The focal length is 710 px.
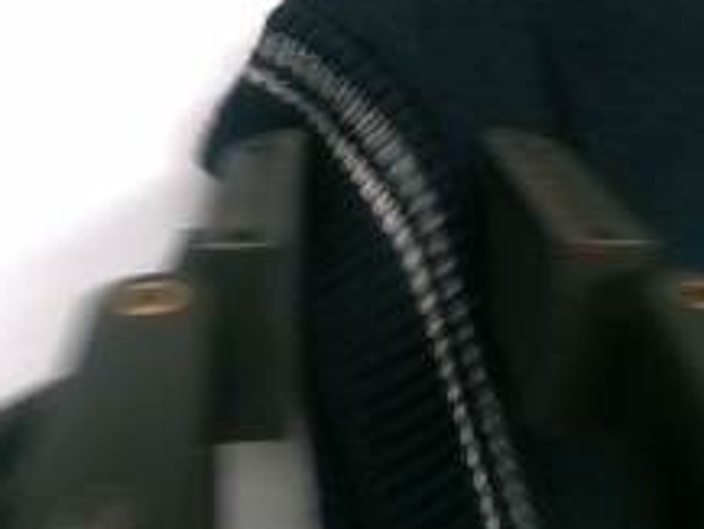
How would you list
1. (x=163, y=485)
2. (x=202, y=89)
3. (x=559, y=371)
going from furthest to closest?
(x=202, y=89) → (x=559, y=371) → (x=163, y=485)

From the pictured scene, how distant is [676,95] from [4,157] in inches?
5.46

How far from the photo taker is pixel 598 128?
14.8cm

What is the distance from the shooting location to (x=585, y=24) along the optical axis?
0.155 metres

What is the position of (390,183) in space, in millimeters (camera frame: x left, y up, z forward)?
(-6, 12, 108)

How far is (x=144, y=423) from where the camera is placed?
60 millimetres

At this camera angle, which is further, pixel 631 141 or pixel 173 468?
pixel 631 141

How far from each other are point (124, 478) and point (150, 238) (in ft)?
0.249

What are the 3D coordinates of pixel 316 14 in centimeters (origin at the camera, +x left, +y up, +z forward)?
(0.6, 4.3, 11.8)

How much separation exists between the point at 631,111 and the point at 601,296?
0.083 meters

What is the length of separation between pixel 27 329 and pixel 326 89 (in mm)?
64

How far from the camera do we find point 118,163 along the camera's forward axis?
0.130m

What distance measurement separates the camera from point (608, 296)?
0.083 m

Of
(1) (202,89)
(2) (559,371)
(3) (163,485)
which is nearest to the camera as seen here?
(3) (163,485)

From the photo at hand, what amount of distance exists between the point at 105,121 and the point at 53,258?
0.028 metres

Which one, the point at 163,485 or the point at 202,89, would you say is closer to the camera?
the point at 163,485

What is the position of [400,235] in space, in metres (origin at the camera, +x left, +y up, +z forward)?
(-0.007, 0.004, 0.106)

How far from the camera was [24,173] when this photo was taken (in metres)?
0.126

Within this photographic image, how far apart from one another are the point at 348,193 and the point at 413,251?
0.047 feet

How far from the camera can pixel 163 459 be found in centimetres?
5.7

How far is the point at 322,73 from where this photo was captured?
11.5 cm

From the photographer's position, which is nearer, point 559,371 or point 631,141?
point 559,371

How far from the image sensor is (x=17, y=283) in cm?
12.1
